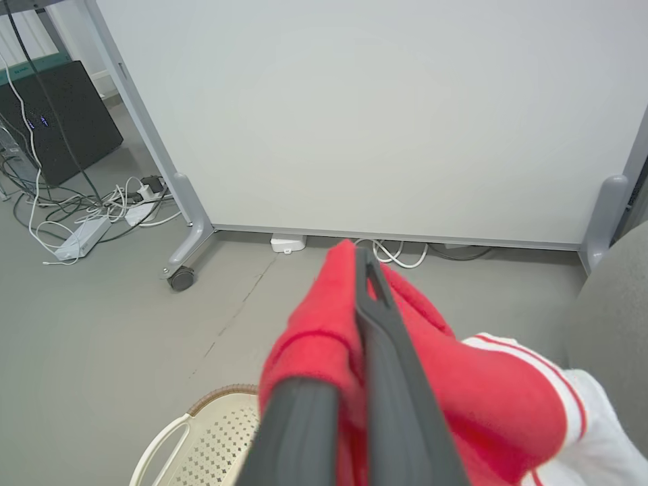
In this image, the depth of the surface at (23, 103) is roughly 141.3 centimeters.
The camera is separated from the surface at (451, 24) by 46.9 centimeters.
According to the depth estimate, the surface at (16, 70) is 135.4 centimeters from the camera.
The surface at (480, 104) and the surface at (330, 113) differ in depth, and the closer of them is the surface at (480, 104).
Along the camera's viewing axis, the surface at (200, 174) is 85.5 centimeters out.
